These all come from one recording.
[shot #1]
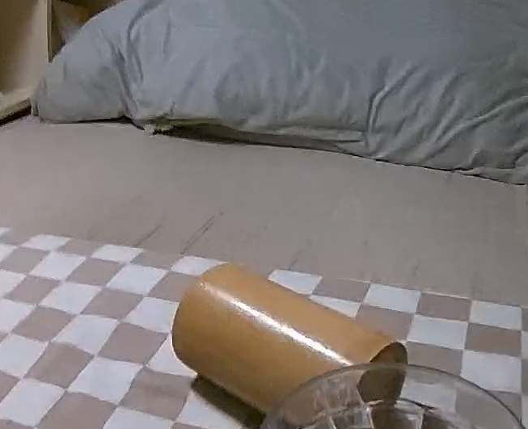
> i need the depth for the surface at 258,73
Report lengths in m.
1.016
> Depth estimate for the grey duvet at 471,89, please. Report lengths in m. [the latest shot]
0.942
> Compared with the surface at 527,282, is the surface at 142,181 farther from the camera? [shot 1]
yes
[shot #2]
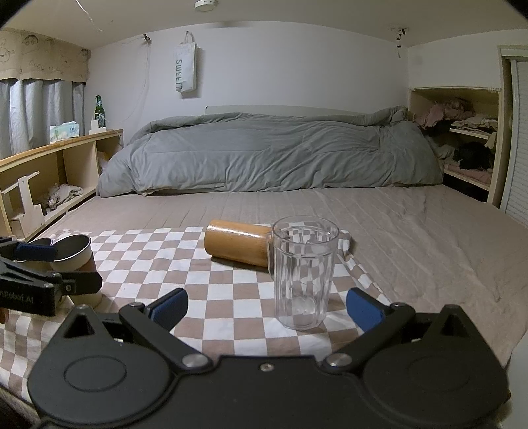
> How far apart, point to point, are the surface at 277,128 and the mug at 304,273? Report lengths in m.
1.133
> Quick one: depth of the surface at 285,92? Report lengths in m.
1.310
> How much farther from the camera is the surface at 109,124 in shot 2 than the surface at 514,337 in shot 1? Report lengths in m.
0.844
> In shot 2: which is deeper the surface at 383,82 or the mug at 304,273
surface at 383,82
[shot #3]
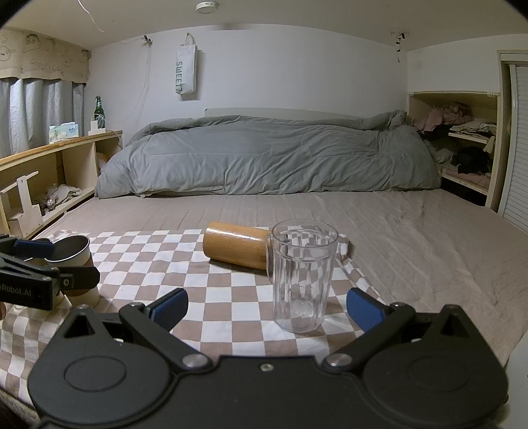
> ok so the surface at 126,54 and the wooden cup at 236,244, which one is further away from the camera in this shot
surface at 126,54
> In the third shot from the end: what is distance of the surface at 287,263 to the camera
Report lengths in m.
0.672
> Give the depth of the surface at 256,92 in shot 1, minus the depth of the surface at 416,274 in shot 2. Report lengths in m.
0.508
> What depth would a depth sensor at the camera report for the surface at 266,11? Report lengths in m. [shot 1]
1.072
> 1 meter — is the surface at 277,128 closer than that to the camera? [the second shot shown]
no
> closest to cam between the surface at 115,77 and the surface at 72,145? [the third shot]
surface at 72,145
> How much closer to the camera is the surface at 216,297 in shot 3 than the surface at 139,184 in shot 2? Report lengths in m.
0.663
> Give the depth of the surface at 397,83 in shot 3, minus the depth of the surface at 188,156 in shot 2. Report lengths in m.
0.267
